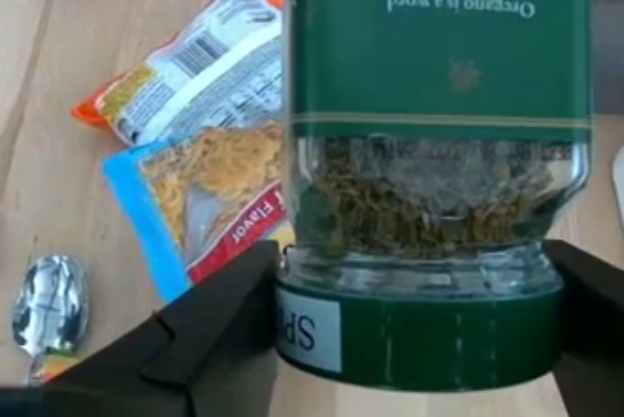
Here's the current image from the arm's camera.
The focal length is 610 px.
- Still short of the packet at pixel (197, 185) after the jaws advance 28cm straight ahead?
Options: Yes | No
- No
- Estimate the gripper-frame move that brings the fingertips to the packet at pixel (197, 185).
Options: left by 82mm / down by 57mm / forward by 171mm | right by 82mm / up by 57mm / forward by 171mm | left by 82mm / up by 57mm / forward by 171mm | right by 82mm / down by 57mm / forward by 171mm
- left by 82mm / down by 57mm / forward by 171mm
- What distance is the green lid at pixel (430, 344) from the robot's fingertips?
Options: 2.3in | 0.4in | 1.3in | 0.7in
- 1.3in
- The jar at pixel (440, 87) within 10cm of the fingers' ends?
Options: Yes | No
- Yes
